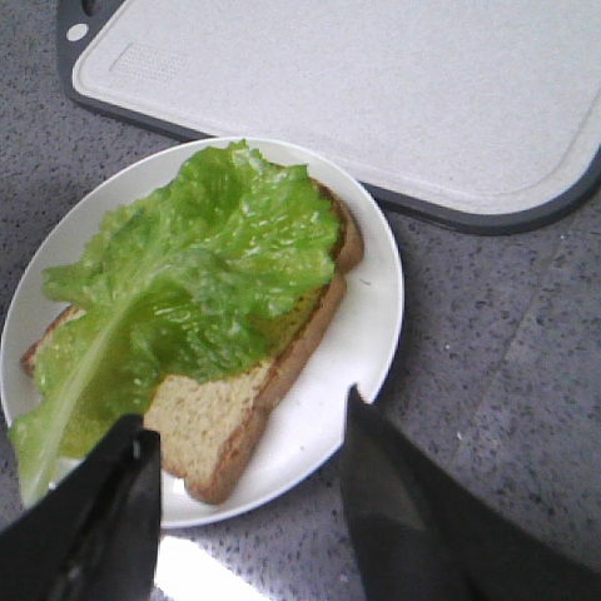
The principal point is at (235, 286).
What is the position of the bread expressed in the camera frame? Axes: x forward, y left, z up. Answer in inches.
(9.2, 0.4, -2.1)
Work out the vector from the gripper's fingertips to the lettuce, giving x, y, z in inches along the camera axes x forward, y left, z up.
(4.5, 0.8, 1.5)
